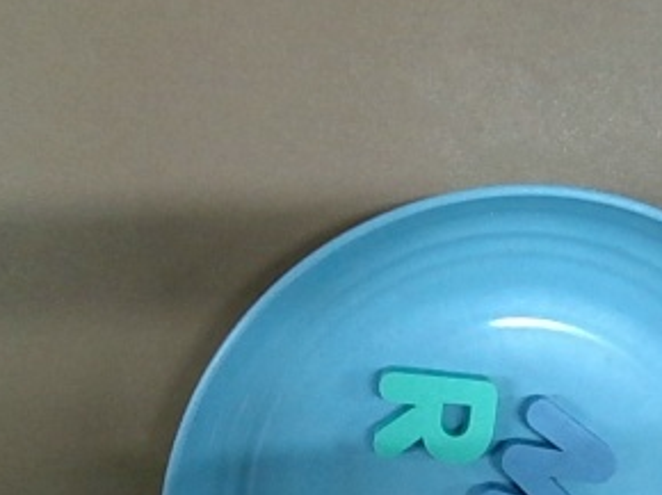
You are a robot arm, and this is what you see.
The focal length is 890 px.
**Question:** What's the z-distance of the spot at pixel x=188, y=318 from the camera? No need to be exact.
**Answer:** around 266 mm

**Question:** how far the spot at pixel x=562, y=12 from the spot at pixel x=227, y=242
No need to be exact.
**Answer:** around 118 mm

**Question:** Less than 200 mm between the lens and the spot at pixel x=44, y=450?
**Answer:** no

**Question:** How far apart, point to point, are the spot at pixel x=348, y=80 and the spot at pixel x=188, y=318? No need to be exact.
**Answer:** around 83 mm

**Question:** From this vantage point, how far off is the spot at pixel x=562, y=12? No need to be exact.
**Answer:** around 250 mm

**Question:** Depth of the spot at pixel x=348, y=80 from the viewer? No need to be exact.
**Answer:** around 258 mm

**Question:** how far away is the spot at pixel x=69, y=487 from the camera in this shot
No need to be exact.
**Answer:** around 272 mm

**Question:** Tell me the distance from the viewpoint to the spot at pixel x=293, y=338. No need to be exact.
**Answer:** around 249 mm

